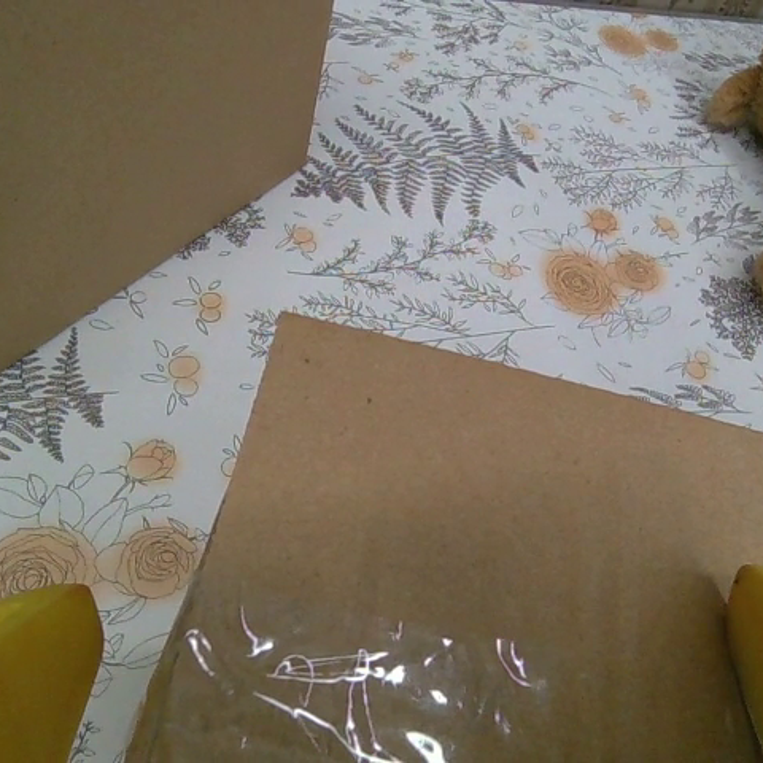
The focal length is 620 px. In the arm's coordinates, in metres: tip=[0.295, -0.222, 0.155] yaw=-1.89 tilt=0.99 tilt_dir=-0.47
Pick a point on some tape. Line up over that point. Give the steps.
Tape: pixel (360, 685)
Going straight down, the gripper lands at: (406, 609)
Error right in the image: about -0.008 m
Error up in the image: about -0.011 m
Image right, in the arm's axes = (cos(yaw), sin(yaw)) = (cos(-1.89), sin(-1.89)) = (-0.314, -0.949)
Image up, in the arm's axes = (-sin(yaw), cos(yaw)) = (0.949, -0.314)
Move = error right * image right + error up * image up = -0.008 * (-0.314, -0.949) + (-0.011) * (0.949, -0.314) = (-0.008, 0.011) m
Goal = tip + move = (0.295, -0.222) + (-0.008, 0.011) = (0.287, -0.211) m
Length of the move = sqrt((-0.008)^2 + 0.011^2) = 0.014 m
Lined up before the move (within 0.02 m)? 0.014 < 0.02, so yes
